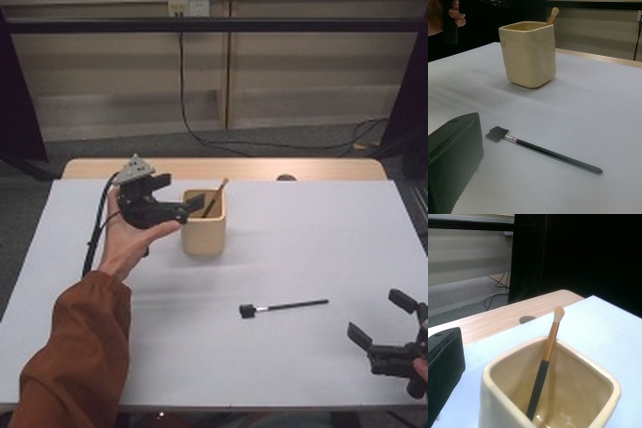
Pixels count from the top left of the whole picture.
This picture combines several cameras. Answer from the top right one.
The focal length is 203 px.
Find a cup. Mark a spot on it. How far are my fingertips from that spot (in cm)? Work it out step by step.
Where the fingertips would meet: at (577, 121), depth ≈ 11.2 cm
Cup: at (529, 53), depth ≈ 34.9 cm
Ahead = object depth − fingertip depth = 34.9 − 11.2 = 23.7 cm
Right of the fingertips ≈ -6.5 cm
Down from the fingertips ≈ -10.0 cm
Straight-line distance = √(ahead² + right² + down²) = √(23.7² + (-6.5)² + (-10.0)²) = 26.5 cm
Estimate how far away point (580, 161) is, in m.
0.23
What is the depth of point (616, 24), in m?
1.46
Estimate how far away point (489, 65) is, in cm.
51.5
